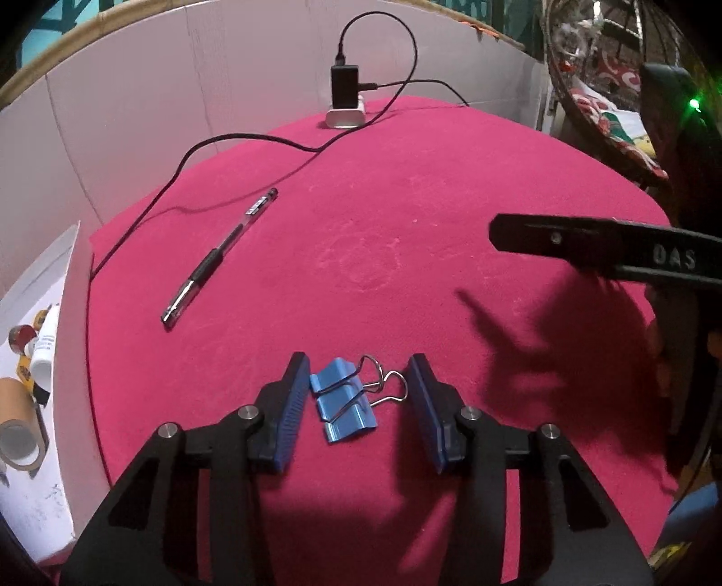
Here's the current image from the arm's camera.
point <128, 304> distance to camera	0.159 metres
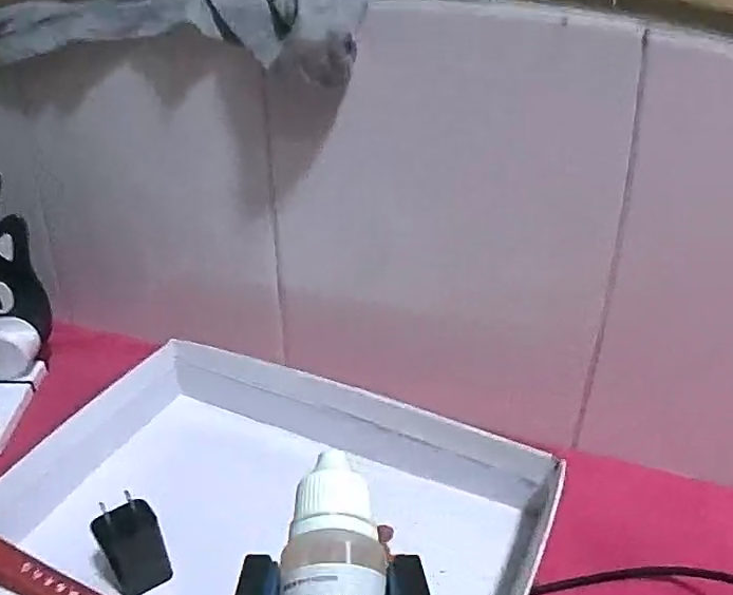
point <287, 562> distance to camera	0.110 metres
